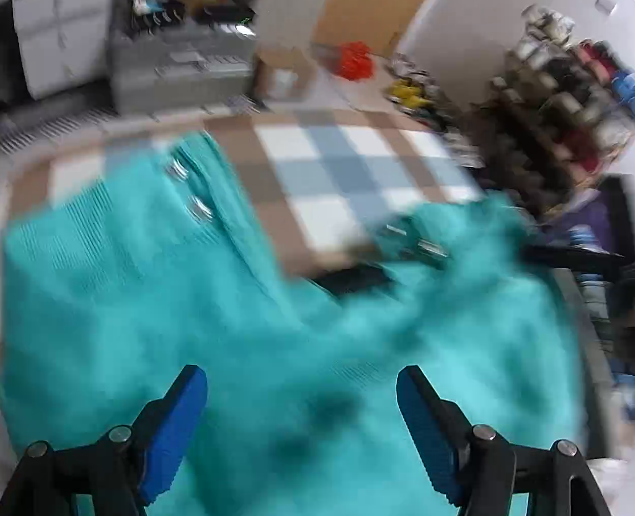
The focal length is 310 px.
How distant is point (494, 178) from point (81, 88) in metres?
1.714

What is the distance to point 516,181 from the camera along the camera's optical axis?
107.0 cm

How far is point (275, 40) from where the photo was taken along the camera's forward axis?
97.4cm

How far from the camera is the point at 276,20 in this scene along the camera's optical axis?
895 millimetres

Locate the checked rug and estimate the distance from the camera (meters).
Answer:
(352,172), 0.376 meters

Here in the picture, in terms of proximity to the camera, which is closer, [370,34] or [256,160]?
[256,160]

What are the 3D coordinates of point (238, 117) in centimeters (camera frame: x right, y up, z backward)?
(-9.6, 17.9, -36.0)

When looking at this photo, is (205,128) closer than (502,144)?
Yes

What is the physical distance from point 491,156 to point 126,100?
1382 millimetres

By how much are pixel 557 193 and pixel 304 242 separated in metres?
1.202

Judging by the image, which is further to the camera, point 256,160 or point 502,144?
point 502,144

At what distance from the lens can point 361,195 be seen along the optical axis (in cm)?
35.9

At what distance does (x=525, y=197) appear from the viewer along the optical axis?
3.433 feet

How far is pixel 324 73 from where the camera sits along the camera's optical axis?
1392 mm

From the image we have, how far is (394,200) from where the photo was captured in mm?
374

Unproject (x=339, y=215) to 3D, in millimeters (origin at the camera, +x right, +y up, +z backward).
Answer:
(23, 45, -330)

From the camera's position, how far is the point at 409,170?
0.423 meters

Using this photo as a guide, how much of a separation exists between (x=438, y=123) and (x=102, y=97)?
4.609ft

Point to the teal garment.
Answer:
[209,330]
